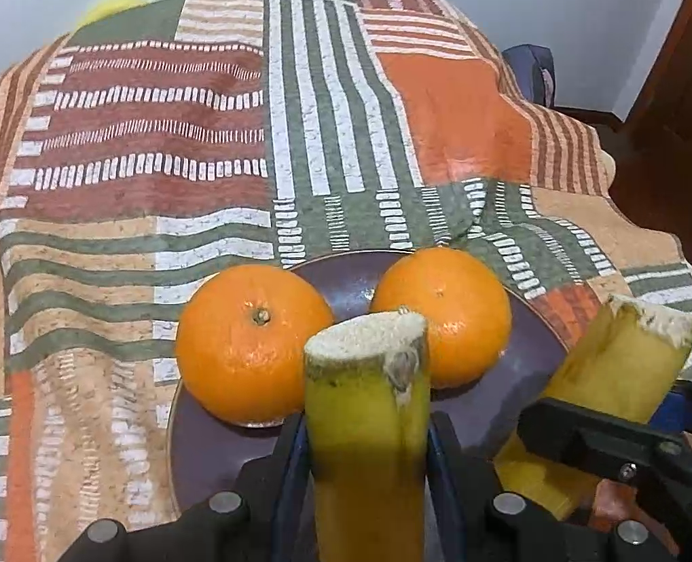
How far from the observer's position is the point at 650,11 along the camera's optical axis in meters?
1.205

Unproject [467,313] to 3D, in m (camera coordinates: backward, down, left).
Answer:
(-0.164, 0.013, -0.049)

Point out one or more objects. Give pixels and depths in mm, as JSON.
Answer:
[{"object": "dark purple round plate", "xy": [206, 451], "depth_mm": 160}, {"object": "patchwork striped cloth", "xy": [152, 166], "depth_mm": 248}]

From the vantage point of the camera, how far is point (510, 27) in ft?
3.932

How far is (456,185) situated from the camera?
0.287 metres

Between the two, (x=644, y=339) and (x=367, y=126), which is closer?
(x=644, y=339)

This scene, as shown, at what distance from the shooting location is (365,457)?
0.301 ft

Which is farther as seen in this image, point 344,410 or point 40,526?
point 40,526

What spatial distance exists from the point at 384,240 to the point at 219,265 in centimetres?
10.5

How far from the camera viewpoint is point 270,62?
33.3 cm

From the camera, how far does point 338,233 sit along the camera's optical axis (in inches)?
10.49

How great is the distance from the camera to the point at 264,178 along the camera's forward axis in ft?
0.912

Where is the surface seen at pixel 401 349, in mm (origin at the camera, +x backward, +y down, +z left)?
(-94, 16, -13)

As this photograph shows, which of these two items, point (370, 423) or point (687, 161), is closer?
point (370, 423)

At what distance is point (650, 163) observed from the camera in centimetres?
155.8

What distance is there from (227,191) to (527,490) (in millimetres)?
240

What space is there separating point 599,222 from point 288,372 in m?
0.283

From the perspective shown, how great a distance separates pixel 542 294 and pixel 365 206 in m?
0.128
